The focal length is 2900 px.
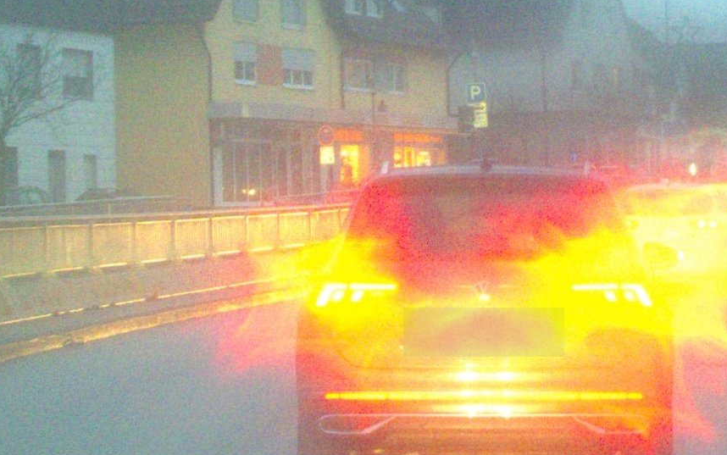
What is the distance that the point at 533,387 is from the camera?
1290 cm

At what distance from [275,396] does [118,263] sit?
2037 cm

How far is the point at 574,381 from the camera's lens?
42.3ft

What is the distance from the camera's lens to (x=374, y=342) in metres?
12.9

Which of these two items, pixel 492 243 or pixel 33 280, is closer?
pixel 492 243

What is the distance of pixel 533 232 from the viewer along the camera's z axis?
13.0 meters

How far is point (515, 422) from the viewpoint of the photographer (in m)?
12.9

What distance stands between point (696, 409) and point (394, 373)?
1.35 metres

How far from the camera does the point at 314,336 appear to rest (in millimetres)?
12997

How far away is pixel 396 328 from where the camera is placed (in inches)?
511

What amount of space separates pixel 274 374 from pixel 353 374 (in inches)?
14.0

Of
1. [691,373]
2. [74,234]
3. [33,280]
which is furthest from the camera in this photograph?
[74,234]

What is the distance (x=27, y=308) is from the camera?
2856 cm

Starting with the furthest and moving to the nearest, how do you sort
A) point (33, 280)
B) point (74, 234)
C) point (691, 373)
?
point (74, 234) > point (33, 280) > point (691, 373)

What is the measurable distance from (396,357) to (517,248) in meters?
0.72

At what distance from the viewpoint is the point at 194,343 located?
12.9 meters

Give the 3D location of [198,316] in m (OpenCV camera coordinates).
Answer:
(-0.74, 0.40, 13.11)

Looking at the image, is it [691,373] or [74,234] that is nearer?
[691,373]

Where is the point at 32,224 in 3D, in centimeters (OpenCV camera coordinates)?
(-336, -4, 2967)

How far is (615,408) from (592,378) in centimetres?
17

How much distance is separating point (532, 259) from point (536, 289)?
14 cm

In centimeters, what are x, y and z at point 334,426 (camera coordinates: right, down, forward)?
(-13, 88, 1296)
